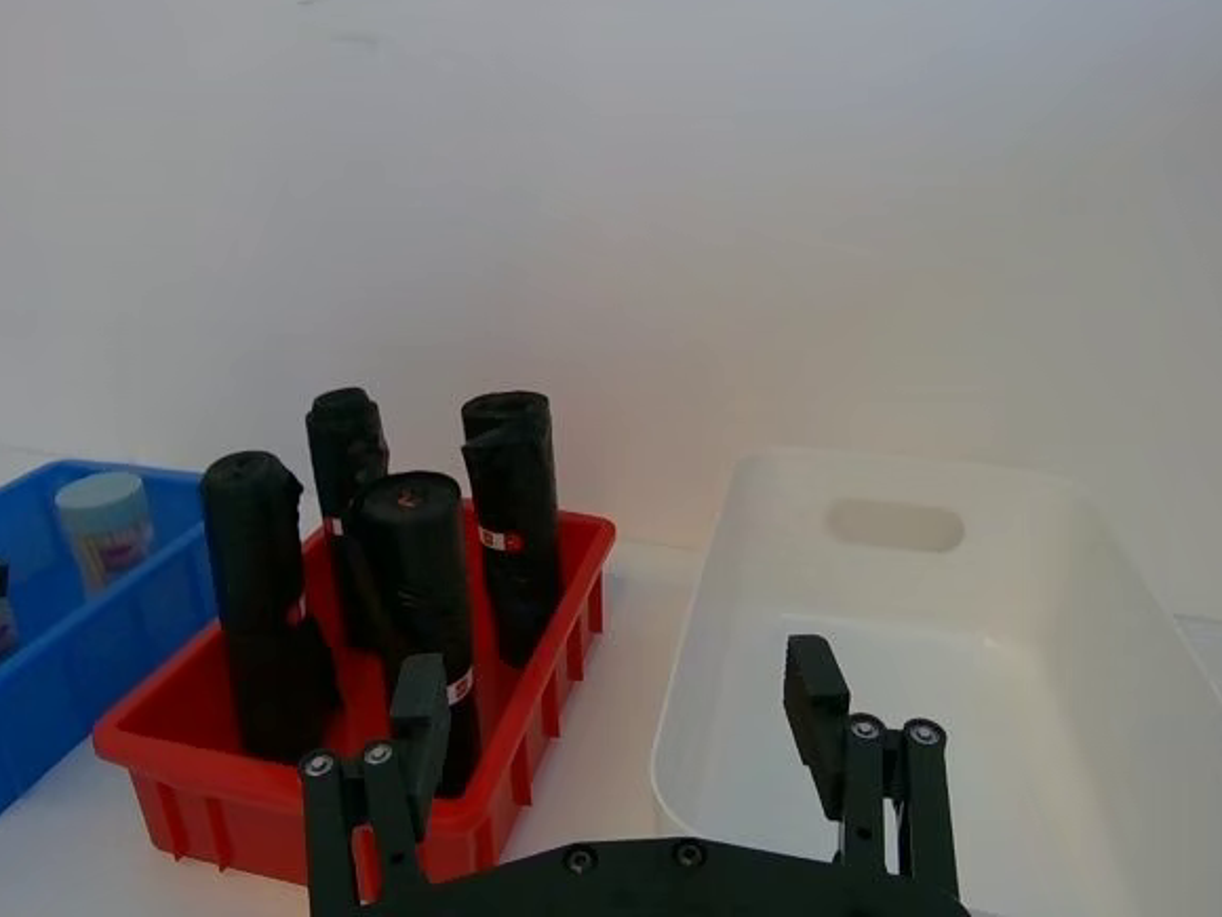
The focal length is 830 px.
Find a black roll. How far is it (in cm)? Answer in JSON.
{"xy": [508, 431], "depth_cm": 42.4}
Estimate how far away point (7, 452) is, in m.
0.75
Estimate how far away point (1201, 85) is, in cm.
41.7
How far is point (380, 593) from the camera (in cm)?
34.7
